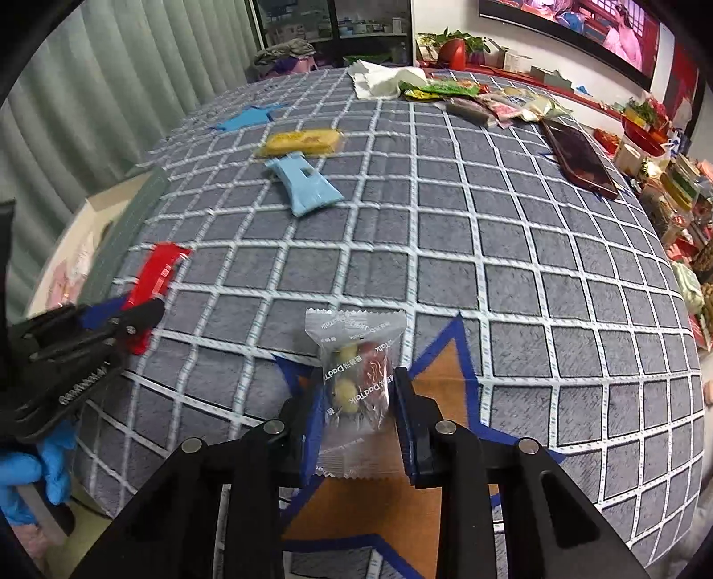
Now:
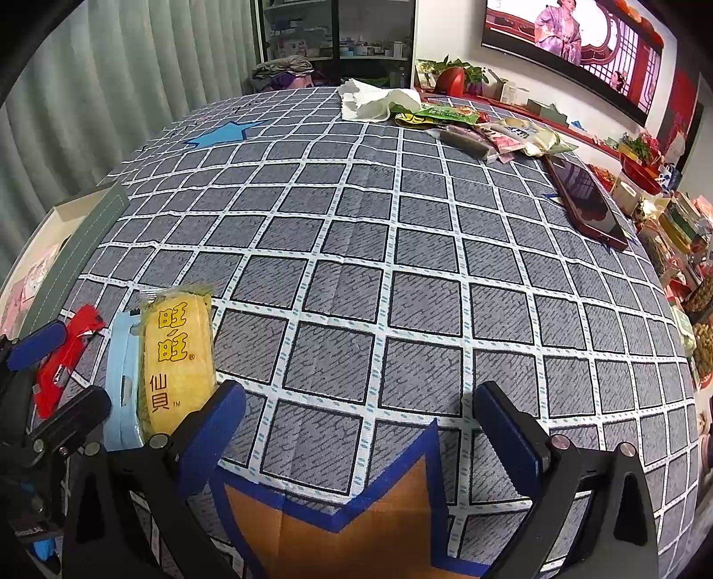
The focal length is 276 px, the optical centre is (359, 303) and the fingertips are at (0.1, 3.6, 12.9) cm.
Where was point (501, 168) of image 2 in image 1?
[501, 133]
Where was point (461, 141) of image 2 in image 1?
[465, 112]
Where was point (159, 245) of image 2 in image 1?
[213, 211]
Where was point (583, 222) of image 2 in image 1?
[575, 175]
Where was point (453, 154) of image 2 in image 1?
[459, 123]
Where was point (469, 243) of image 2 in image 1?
[475, 192]
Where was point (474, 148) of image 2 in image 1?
[477, 117]
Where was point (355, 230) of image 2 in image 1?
[385, 186]
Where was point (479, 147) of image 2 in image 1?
[481, 115]
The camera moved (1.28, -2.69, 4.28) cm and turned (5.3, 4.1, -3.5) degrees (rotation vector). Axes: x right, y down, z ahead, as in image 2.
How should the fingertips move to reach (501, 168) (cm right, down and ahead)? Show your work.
Same point in image 1: (501, 133)
Lens distortion: too large to triangulate
Depth by eye: about 23.0 cm
Right of the camera: about 14.6 cm
Down from the camera: about -13.9 cm
From the fingertips = (right, down, depth) - fingertips = (14.6, -13.9, 23.0) - (0.1, 3.6, 12.9) = (14.5, -17.5, 10.1) cm
Would closing now pinch that exact spot? no
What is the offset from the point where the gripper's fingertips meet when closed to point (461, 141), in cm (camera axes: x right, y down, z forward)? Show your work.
Same point in image 1: (465, 112)
Lens distortion: too large to triangulate
Depth by eye: about 24.4 cm
Right of the camera: about 11.1 cm
Down from the camera: about -17.5 cm
From the fingertips = (right, down, depth) - fingertips = (11.1, -17.5, 24.4) - (0.1, 3.6, 12.9) = (11.0, -21.1, 11.5) cm
Would closing now pinch that exact spot? no
